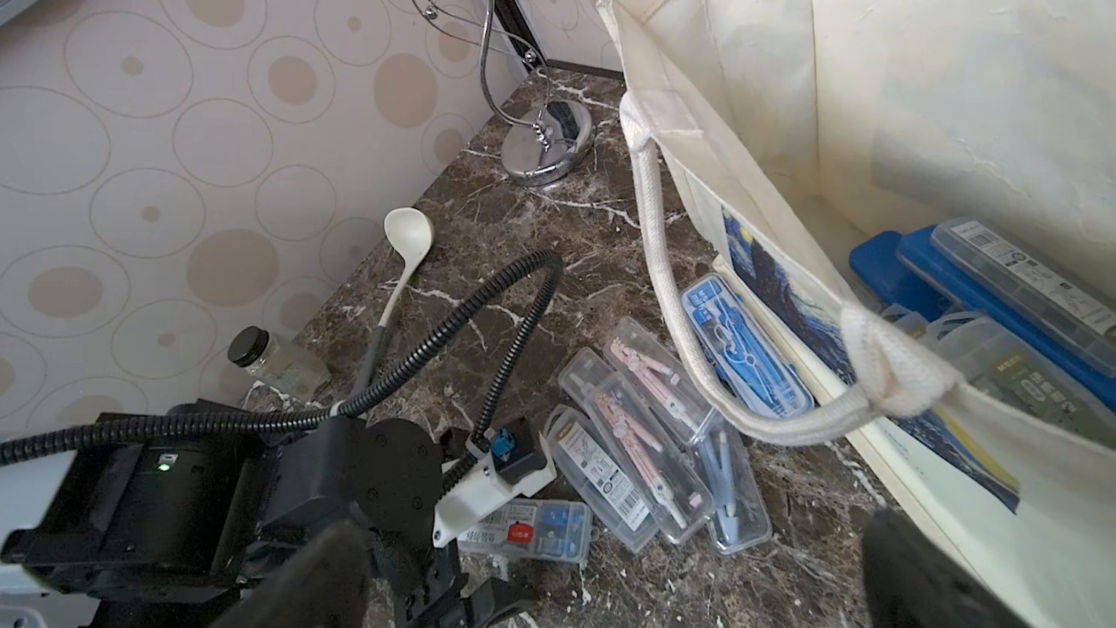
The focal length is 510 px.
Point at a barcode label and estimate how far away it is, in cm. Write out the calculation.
Pixel: (596, 466)
Opposite edges: (565, 429), (644, 520)
Apparent span = sqrt((644 - 565)^2 + (520 - 429)^2) = 121 px
Physical span ≈ 10.3 cm
Distance from the camera = focal length * physical span / apparent span = 510 * 10.3 / 121 = 43.4 cm
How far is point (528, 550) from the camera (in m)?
0.436
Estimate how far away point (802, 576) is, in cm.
35.9
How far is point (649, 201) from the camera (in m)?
0.314
